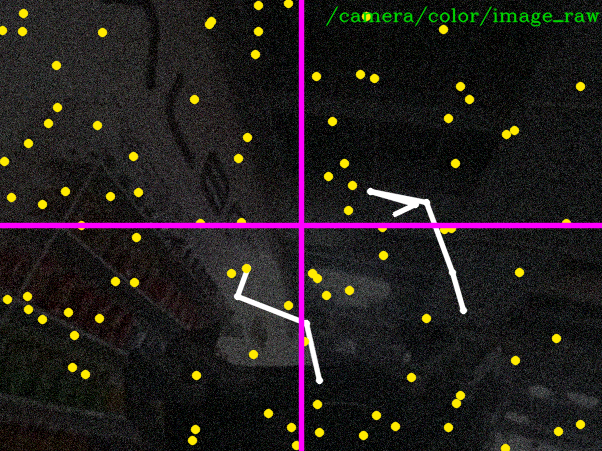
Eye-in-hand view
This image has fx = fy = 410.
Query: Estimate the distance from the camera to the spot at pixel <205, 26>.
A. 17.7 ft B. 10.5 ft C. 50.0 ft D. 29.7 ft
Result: B. 10.5 ft
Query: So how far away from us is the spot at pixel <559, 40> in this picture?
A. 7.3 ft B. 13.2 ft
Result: A. 7.3 ft
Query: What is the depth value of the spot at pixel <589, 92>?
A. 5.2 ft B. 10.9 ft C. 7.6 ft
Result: C. 7.6 ft
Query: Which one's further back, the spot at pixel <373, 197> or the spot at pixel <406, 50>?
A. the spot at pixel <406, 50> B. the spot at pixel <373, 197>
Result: B. the spot at pixel <373, 197>
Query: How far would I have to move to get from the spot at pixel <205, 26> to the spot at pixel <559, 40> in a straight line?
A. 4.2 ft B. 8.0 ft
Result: B. 8.0 ft
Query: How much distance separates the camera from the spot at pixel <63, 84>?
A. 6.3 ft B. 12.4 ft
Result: A. 6.3 ft
